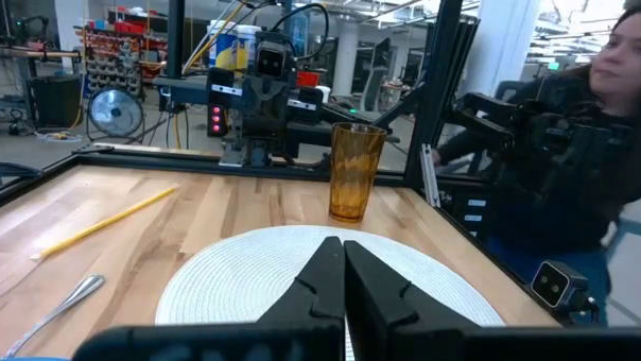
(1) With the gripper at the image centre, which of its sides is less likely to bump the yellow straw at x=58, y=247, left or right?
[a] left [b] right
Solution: b
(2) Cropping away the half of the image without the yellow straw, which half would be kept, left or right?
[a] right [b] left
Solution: b
